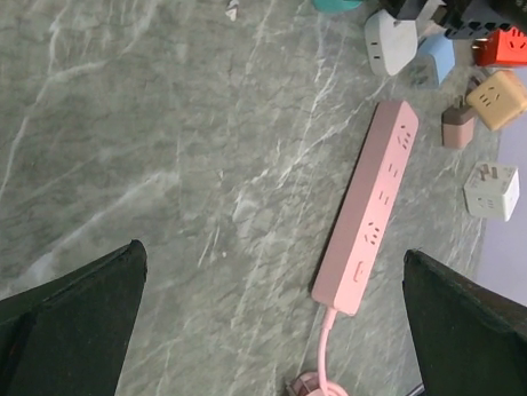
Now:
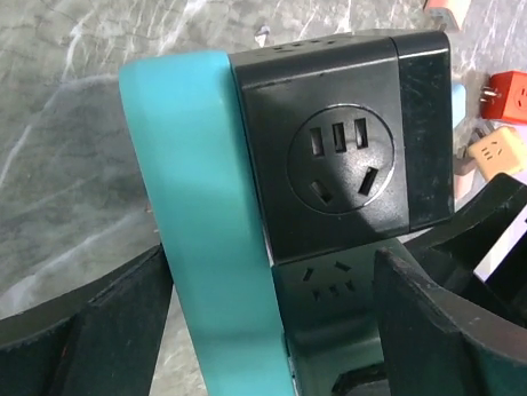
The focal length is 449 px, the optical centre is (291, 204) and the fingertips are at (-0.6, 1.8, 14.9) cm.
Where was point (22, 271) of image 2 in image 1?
[39, 250]
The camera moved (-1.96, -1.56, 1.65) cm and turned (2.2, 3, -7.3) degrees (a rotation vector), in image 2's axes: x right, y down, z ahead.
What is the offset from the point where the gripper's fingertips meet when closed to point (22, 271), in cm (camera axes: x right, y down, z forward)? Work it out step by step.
Same point in image 1: (39, 250)
Lens distortion: small
Corrected for the turn = (39, 250) rotated by (-2.2, -3, 7.3) degrees = (1, 234)
Parallax in y = 234 - 271 = -37 px
Pixels from centre = 234 - 204 = 30 px
Depth = (focal length * move down - pixels from centre * move ahead) / parallax = (449 * (-1.56) - 30 * 1.65) / (-37) = (-700.44 - 49.5) / (-37) = -749.94 / (-37) = 20.3 cm
Right of the camera ≈ -12.3 cm
Down from the camera ≈ 3.1 cm
Offset = (right, down, depth) - fingertips = (-12.3, 3.1, 20.3) - (-0.6, 1.8, 14.9) = (-11.7, 1.3, 5.4) cm
Would closing now pinch that exact spot? no
